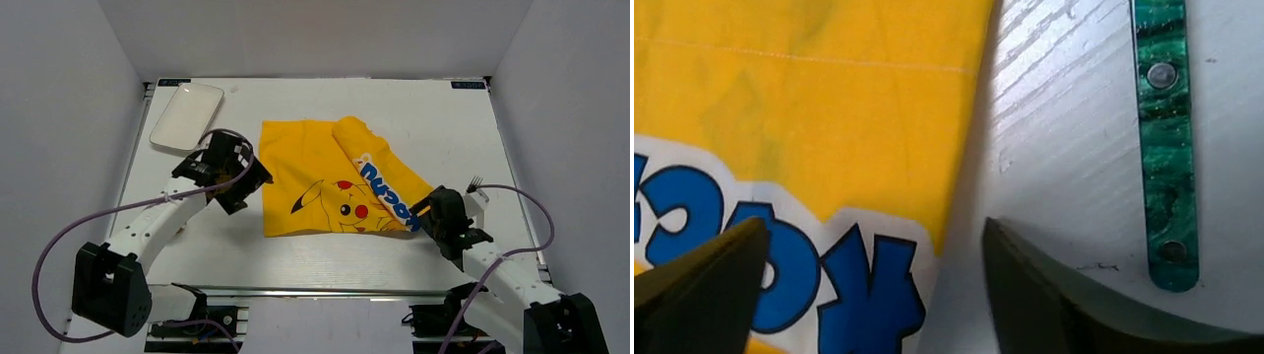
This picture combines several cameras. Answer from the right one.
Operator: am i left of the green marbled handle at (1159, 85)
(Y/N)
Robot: Y.
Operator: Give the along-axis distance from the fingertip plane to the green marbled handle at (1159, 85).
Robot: 1.3 centimeters from the fingertips.
